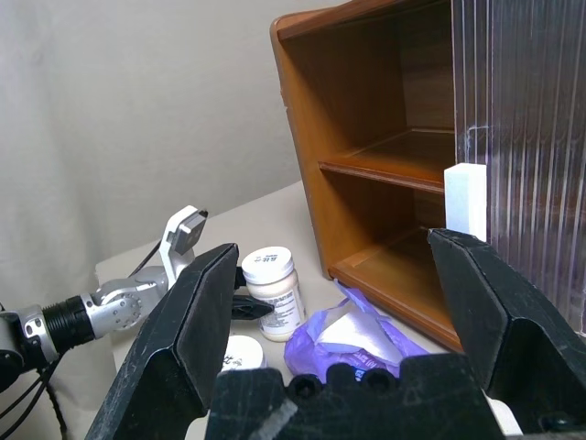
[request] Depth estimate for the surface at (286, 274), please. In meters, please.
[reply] It's about 0.389 meters away.
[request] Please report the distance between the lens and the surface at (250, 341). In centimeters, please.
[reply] Around 28.1 centimeters.
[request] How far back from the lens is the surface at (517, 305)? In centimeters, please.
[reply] Close to 6.8 centimeters.
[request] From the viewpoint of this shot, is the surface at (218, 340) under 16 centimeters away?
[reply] yes
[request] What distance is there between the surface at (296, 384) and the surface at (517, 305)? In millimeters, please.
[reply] Best guess: 45 millimeters.
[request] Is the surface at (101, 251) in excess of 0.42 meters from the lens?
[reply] yes
